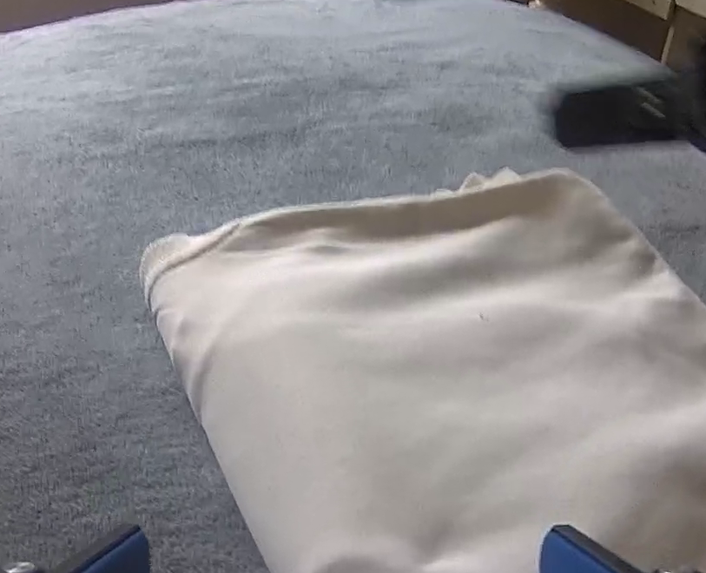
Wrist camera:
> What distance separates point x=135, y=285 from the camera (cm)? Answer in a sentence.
Measured from the camera, point x=135, y=285 is 32.5 cm away.
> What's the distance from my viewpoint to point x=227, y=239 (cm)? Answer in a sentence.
As far as I can tell, point x=227, y=239 is 30.0 cm from the camera.
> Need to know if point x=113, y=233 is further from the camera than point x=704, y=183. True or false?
False.
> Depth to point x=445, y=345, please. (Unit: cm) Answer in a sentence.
From the lens, point x=445, y=345 is about 25.4 cm away.
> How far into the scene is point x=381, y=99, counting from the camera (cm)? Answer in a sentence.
Point x=381, y=99 has a depth from the camera of 56.4 cm.
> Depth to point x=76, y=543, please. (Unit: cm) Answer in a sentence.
Point x=76, y=543 lies at roughly 20.4 cm from the camera.
